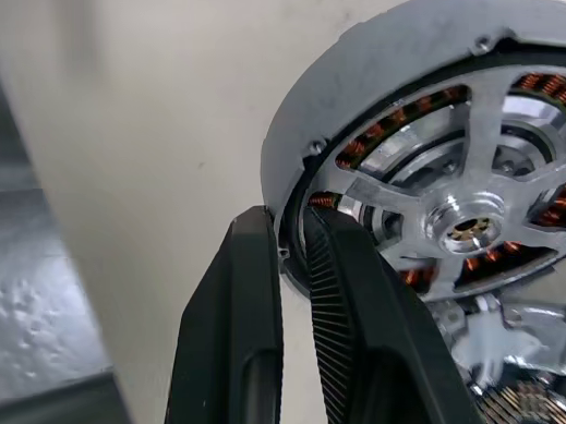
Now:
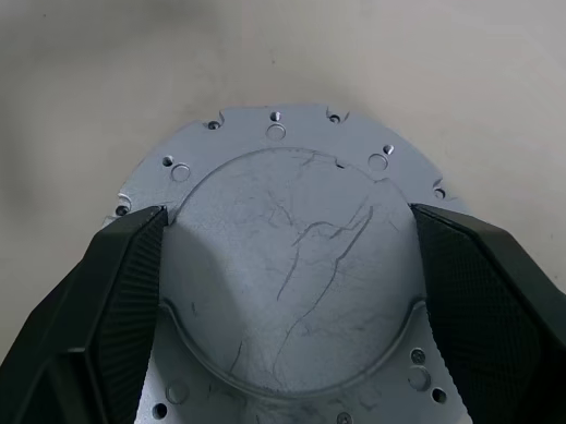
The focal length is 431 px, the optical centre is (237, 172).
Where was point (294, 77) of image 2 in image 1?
out of view
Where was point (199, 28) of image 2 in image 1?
out of view
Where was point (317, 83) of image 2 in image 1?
out of view
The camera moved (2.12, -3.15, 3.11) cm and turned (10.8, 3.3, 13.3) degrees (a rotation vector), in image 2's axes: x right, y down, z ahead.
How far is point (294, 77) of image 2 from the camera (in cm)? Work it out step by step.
Same point in image 1: out of view, so can't triangulate
Depth ≈ 15.5 cm
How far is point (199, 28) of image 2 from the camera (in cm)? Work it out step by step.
Same point in image 1: out of view, so can't triangulate
Depth ≈ 16.2 cm
